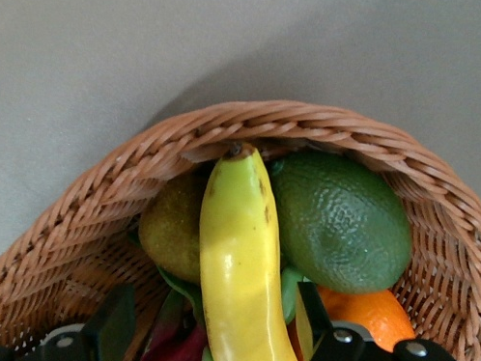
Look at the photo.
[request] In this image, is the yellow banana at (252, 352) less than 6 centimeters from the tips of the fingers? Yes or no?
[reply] yes
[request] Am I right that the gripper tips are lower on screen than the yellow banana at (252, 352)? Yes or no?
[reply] no
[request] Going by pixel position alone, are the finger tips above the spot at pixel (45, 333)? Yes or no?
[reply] yes
